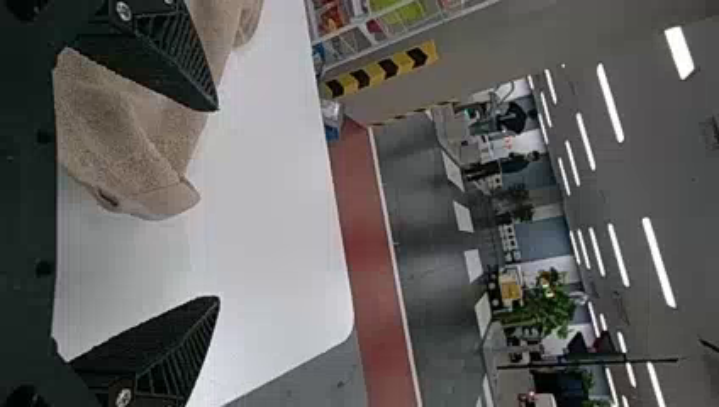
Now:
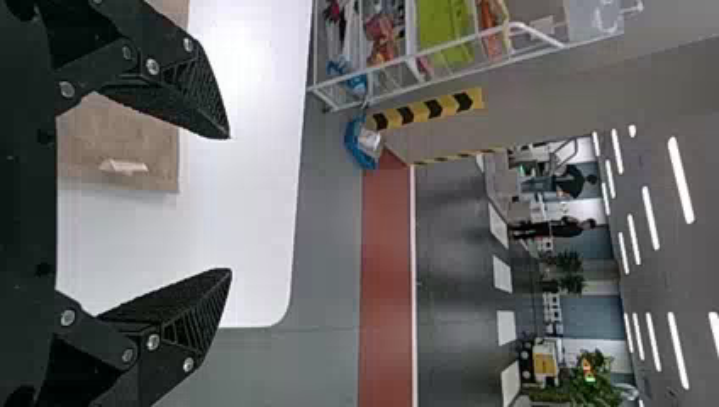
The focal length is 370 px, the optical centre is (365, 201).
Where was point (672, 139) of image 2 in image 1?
[600, 65]
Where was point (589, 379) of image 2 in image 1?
[549, 294]
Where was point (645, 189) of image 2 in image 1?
[578, 114]
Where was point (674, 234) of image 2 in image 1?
[607, 154]
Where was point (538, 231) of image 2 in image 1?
[488, 170]
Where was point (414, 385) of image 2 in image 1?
[407, 336]
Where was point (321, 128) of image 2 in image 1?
hidden
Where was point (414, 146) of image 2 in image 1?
[372, 109]
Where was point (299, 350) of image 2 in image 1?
hidden
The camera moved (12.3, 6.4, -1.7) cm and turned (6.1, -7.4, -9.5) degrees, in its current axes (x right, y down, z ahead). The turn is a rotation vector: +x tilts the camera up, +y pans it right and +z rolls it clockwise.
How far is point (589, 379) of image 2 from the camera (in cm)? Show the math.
Same point in image 1: (549, 294)
Lens distortion: small
Without the rotation = (549, 294) rotated by (-6.1, 7.4, 9.5) degrees = (598, 383)
Shift in x = 598 - 589 = 9 px, too small to triangulate
Depth ≈ 729.8 cm
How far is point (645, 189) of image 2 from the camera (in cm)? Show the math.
Same point in image 1: (578, 114)
Lens distortion: small
Without the rotation = (578, 114) rotated by (-6.1, 7.4, 9.5) degrees = (653, 192)
Shift in x = 653 - 645 = 8 px, too small to triangulate
Depth ≈ 714.0 cm
